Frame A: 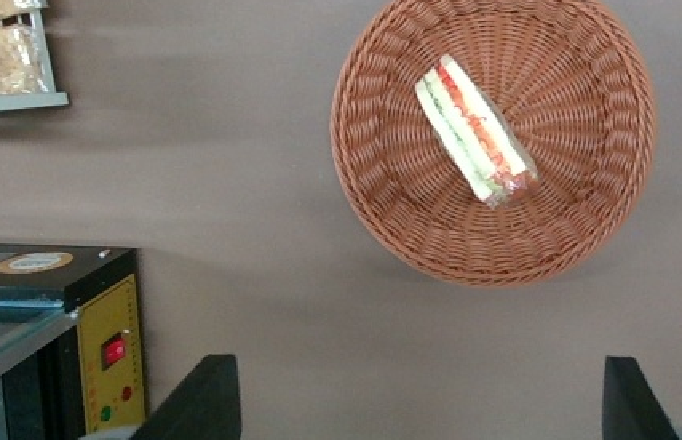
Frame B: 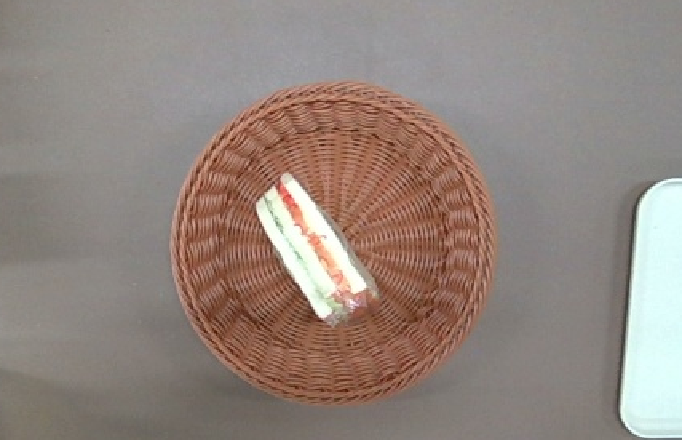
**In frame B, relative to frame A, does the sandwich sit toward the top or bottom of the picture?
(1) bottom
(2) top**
1

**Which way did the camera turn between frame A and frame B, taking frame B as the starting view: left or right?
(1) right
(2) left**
2

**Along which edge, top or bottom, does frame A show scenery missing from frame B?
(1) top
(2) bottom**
2

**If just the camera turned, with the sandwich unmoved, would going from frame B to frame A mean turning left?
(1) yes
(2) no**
1

